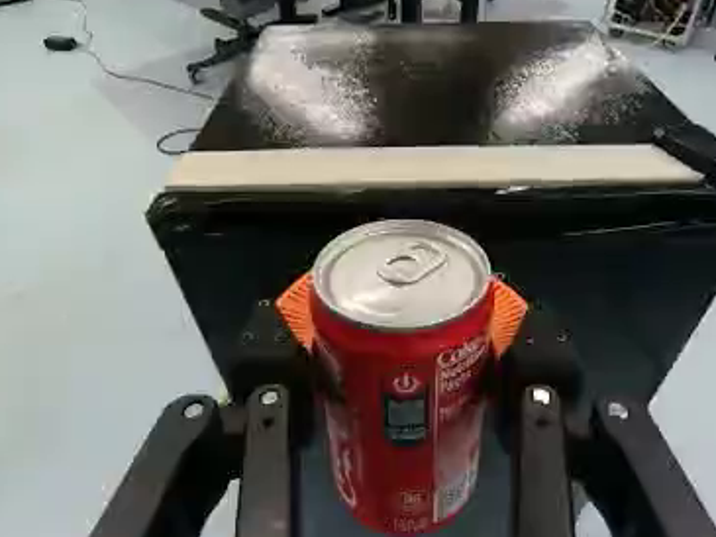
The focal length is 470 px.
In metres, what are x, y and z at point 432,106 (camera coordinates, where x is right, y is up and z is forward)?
(0.074, 0.161, 0.445)

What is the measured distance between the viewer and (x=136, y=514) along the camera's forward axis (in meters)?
0.11

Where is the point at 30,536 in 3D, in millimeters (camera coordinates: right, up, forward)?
(-613, -499, 1000)

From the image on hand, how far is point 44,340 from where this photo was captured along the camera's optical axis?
1327 mm

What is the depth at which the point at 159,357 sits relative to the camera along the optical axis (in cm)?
126.2

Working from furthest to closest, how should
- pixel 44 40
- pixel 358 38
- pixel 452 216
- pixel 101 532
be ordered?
pixel 44 40, pixel 358 38, pixel 452 216, pixel 101 532

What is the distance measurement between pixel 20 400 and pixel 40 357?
0.395ft

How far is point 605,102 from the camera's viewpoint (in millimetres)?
432

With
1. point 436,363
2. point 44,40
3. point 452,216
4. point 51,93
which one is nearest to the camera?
point 436,363

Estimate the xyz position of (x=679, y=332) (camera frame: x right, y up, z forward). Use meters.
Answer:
(0.297, -0.059, 0.413)

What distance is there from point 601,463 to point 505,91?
42.6cm

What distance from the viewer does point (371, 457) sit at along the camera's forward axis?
16.5 cm

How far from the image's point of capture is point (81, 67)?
8.647 feet

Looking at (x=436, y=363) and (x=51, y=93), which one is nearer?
(x=436, y=363)

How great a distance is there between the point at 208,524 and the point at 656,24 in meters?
3.18

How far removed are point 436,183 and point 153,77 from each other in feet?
8.57

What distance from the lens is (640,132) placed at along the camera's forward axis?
1.289 ft

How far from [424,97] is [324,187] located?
0.17 meters

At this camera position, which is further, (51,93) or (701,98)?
(51,93)

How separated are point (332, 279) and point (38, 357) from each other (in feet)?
4.60

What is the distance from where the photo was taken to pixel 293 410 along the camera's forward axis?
5.26 inches

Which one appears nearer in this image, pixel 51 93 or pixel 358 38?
pixel 358 38

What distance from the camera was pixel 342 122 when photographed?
1.421 feet
